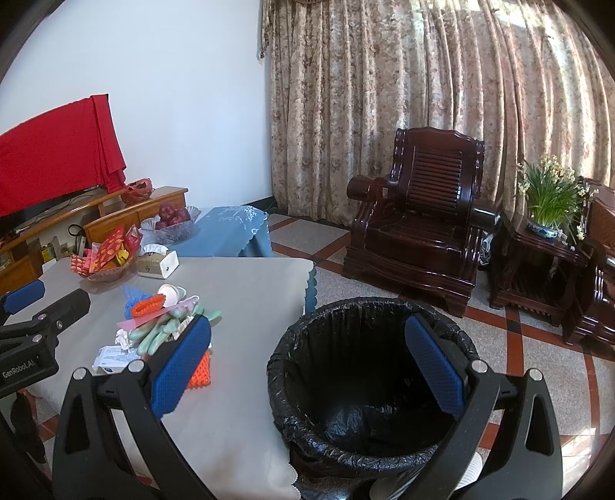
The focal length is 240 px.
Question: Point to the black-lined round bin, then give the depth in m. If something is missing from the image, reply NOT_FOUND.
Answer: [369, 369], 0.46 metres

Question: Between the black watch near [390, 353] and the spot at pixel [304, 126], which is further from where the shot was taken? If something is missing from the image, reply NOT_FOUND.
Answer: NOT_FOUND

